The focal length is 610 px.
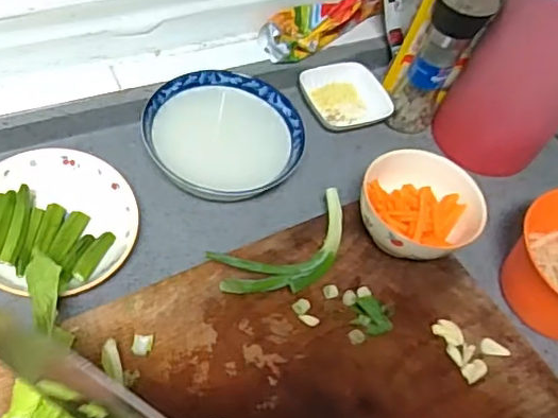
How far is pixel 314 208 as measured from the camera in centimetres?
69.5

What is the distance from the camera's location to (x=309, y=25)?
771mm

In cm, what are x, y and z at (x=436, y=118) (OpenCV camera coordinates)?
(18.5, -11.1, 79.0)

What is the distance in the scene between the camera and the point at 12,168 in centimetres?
60.5

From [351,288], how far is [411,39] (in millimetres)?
314

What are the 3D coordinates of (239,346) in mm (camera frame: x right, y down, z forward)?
(-38, 125, 553)

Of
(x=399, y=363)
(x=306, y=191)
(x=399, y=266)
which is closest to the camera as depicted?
(x=399, y=363)

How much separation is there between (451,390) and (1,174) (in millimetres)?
483

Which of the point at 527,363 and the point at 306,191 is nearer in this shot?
the point at 527,363

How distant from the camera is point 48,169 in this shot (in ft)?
2.021

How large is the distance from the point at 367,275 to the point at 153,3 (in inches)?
14.88

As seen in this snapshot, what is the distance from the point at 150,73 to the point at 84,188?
0.550 feet

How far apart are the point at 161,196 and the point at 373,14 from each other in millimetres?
378

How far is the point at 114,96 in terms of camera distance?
66.9 cm

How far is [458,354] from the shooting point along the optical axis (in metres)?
0.597

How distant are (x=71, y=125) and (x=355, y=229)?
334 mm

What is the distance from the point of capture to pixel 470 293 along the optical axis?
64.3 centimetres

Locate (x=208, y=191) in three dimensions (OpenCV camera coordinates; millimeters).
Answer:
(-79, -19, 660)

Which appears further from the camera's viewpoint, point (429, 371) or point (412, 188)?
point (412, 188)

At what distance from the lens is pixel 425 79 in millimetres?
729

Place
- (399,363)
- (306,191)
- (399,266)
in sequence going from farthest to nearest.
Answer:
(306,191) > (399,266) > (399,363)

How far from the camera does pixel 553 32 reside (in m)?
0.631
